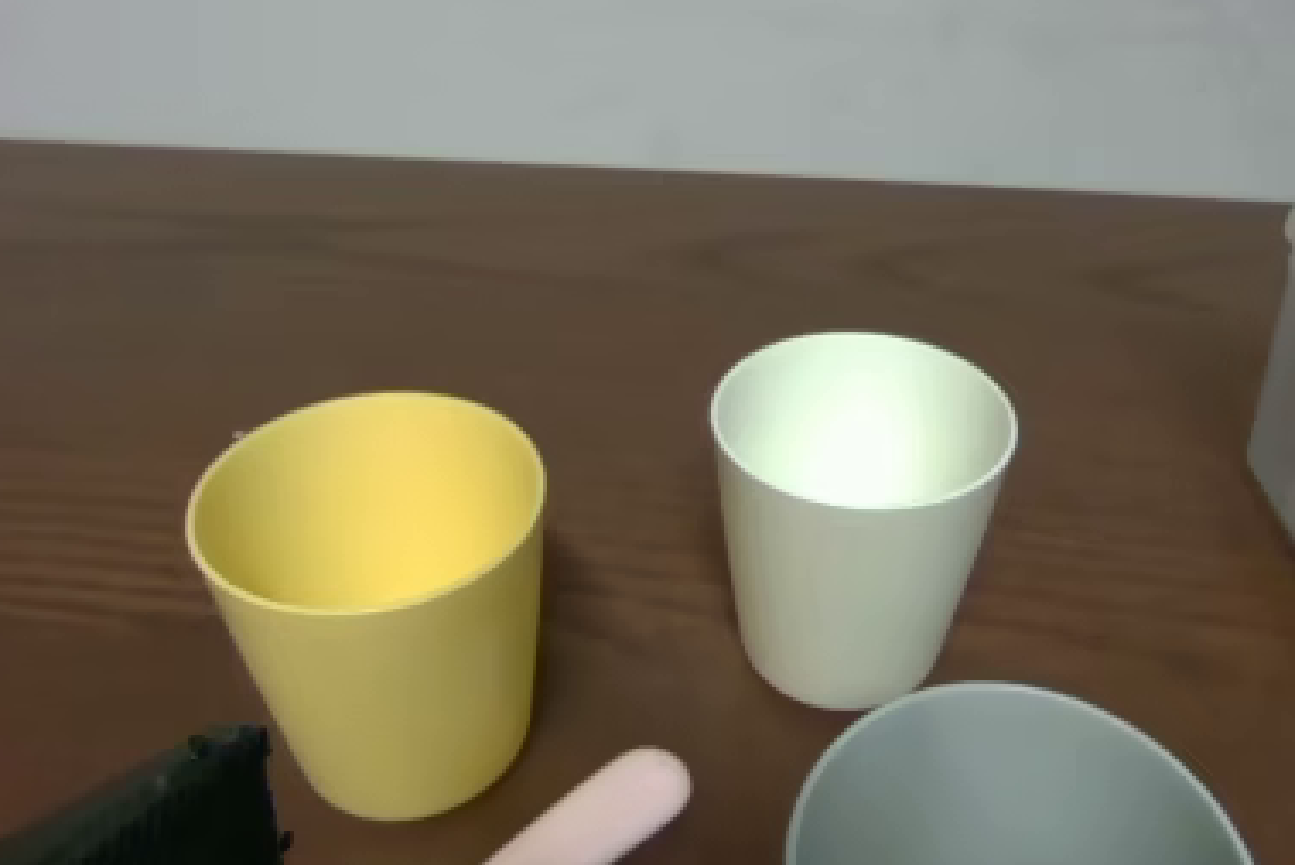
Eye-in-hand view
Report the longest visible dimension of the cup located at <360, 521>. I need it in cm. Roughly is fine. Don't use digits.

Ten centimetres

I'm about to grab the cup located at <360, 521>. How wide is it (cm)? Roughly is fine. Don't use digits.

Seven centimetres

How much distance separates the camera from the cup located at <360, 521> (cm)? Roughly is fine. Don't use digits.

Twenty-eight centimetres

